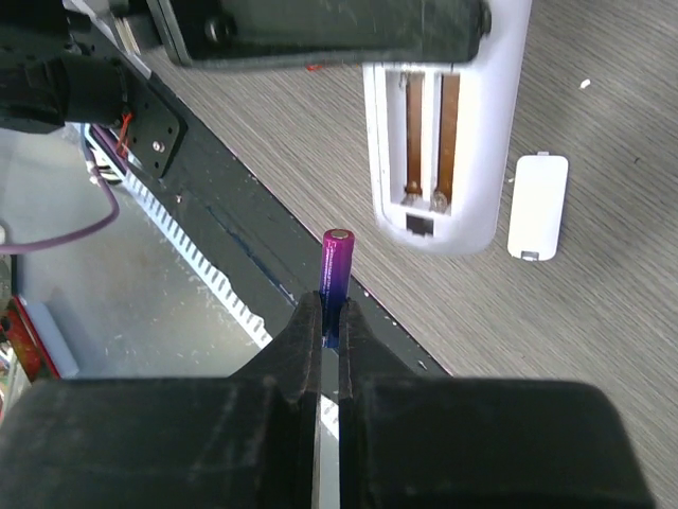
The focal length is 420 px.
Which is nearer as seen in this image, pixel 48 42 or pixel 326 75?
pixel 48 42

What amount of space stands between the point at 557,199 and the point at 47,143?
58.3 cm

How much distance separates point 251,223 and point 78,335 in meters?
0.38

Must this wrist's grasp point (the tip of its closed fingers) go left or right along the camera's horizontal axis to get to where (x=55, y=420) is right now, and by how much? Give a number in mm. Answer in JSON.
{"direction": "left", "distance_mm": 20}

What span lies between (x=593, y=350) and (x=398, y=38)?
227 millimetres

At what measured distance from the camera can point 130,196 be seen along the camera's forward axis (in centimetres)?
45.0

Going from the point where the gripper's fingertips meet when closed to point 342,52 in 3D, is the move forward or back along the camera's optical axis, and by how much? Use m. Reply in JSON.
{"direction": "back", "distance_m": 0.045}

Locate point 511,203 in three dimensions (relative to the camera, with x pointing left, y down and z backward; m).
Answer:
(-0.103, -0.031, -0.251)

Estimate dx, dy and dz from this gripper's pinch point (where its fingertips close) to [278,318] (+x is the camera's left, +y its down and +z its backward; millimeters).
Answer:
(53, 39, -221)

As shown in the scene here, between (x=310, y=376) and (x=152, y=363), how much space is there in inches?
18.32

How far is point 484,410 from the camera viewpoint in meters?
0.03

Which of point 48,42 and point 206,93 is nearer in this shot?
point 48,42

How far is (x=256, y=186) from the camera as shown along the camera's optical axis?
0.35 m

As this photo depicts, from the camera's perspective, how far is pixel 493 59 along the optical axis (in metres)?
0.10

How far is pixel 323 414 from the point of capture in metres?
0.36

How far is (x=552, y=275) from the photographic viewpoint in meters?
0.25

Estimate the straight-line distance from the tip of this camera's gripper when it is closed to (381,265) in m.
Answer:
0.16

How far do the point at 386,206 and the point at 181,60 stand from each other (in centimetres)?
7.7

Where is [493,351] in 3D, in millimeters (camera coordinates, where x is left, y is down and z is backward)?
(-102, 65, -276)

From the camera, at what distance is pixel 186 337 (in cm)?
44.6

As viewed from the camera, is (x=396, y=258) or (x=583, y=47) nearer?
(x=583, y=47)

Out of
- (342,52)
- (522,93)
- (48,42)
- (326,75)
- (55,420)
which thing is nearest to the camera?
(55,420)

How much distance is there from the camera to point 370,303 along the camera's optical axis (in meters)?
0.32

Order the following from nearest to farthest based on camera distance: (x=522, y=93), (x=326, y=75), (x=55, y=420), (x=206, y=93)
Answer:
1. (x=55, y=420)
2. (x=522, y=93)
3. (x=326, y=75)
4. (x=206, y=93)

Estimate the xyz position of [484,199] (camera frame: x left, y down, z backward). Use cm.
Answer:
(-4.4, -1.7, -12.7)

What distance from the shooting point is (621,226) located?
22.4cm

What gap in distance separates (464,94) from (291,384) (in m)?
0.08
